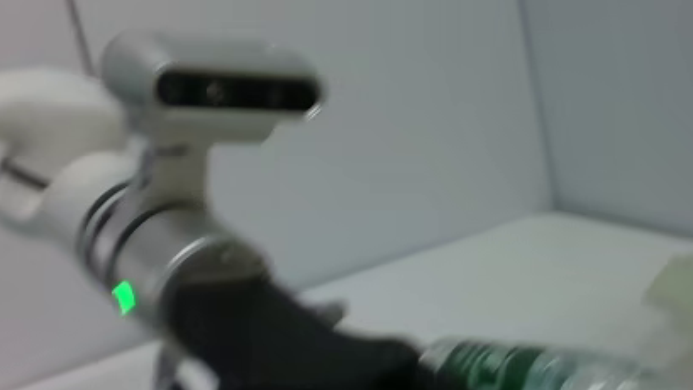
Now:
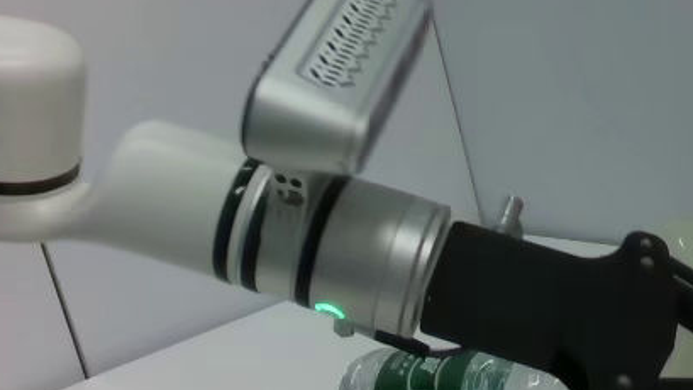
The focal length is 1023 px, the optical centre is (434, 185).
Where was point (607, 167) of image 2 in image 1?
[688, 161]
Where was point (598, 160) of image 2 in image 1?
[679, 154]
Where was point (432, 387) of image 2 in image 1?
[495, 384]
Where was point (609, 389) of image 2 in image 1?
moved
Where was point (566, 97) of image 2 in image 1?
[650, 88]
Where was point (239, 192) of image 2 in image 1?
moved
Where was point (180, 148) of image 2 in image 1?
moved
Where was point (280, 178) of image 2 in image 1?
moved
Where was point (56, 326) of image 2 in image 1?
hidden
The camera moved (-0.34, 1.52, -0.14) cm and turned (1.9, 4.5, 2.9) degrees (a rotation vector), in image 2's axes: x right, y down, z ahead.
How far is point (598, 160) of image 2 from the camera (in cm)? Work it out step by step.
Match in image 1: (679, 154)
Lens distortion: small
With the camera's turn undone = (679, 154) rotated by (-1.9, -4.5, -2.9) degrees = (594, 178)
Shift in y = 178 - 160 = 18 px
Pixels from centre = 178 - 185 = -7 px
Depth = (focal length * move down - pixels from centre * move ahead) / shift = (1023 * 1.52 - (-7) * (-0.14)) / 18 = (1554.96 - 0.98) / 18 = 1553.98 / 18 = 86.3 cm
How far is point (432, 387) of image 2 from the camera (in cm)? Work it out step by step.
Match in image 1: (495, 384)
Lens distortion: small
With the camera's turn undone = (495, 384) rotated by (-1.9, -4.5, -2.9) degrees = (426, 418)
Shift in y = 418 - 387 = 31 px
Pixels from centre = 418 - 185 = 233 px
Depth = (focal length * move down - pixels from centre * move ahead) / shift = (1023 * 1.52 - 233 * (-0.14)) / 31 = (1554.96 - (-32.62)) / 31 = 1587.58 / 31 = 51.2 cm
